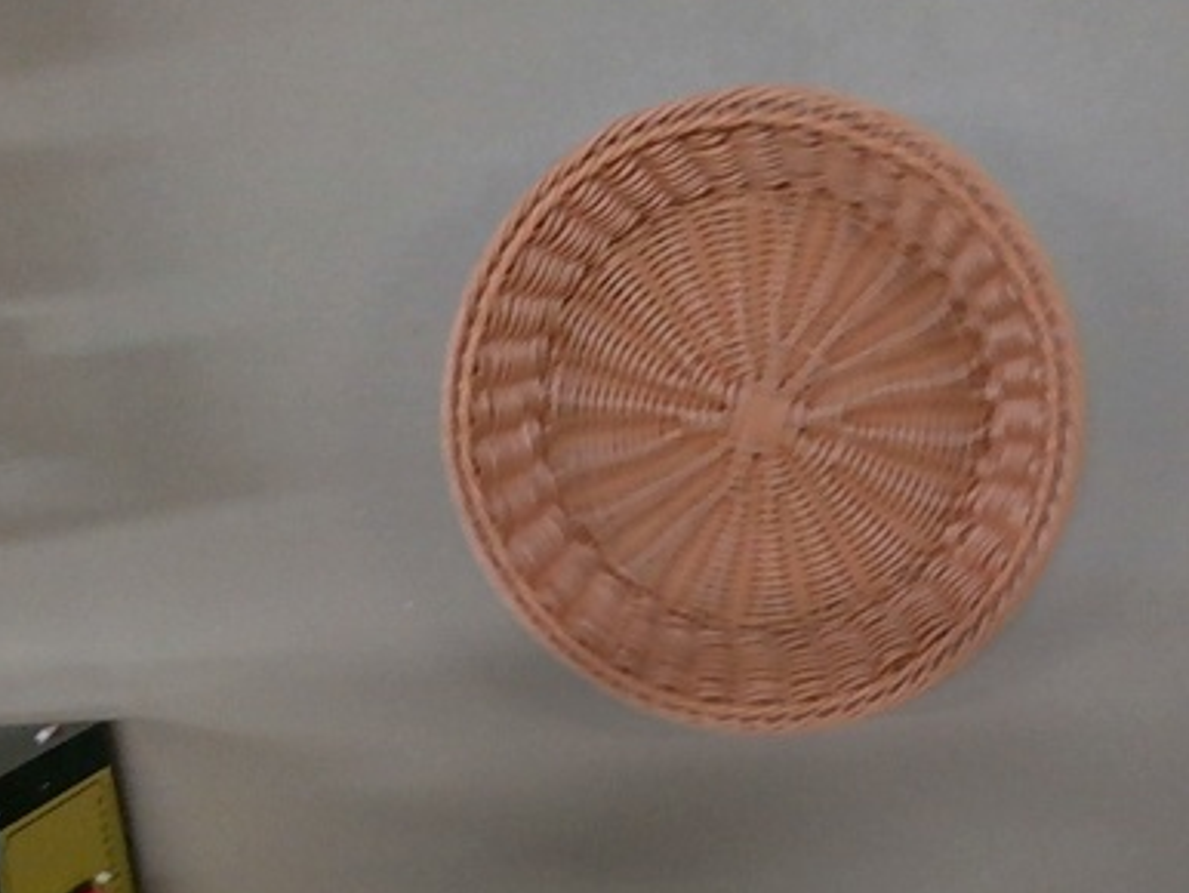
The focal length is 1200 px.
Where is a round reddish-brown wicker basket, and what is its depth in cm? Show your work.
Location: (768, 395)
Endpoints: (765, 87), (765, 728)
Apparent size = 728 - 87 = 641 px
True size ~ 29.1 cm
Depth = focal length * true size / apparent size = 1200 * 29.1 / 641 = 54.5 cm
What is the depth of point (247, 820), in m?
0.656
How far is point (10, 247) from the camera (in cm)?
60.2
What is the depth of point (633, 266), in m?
0.579
